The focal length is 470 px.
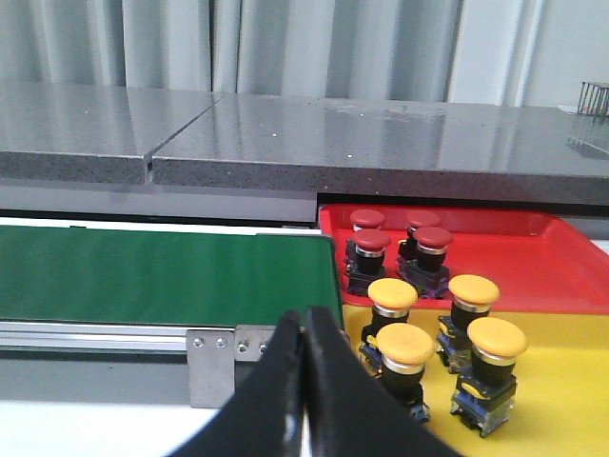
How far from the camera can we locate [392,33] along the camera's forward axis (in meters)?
1.14

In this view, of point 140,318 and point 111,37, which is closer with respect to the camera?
point 140,318

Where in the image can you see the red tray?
[532, 262]

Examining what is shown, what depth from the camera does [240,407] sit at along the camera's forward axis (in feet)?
0.24

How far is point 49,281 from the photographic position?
0.37 m

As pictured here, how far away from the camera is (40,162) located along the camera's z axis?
1.995 feet

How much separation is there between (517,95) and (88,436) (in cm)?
117.7

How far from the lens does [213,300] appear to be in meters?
0.35

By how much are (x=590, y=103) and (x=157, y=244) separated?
109.5cm

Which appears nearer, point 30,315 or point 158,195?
point 30,315

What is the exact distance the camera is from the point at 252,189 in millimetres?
624

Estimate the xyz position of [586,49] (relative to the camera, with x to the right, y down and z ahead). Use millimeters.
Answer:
(686, -403, 1138)

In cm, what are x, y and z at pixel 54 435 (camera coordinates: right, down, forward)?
(-16.8, 14.8, 32.1)

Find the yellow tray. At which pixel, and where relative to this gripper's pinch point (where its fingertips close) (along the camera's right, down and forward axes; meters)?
(571, 380), offset (0.218, 0.101, 0.271)

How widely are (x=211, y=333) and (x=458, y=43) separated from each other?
3.498 feet

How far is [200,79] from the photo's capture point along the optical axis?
3.847 feet

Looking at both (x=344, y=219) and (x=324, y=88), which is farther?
(x=324, y=88)

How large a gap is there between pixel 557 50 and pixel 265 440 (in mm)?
1314

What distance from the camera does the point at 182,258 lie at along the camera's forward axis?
413mm
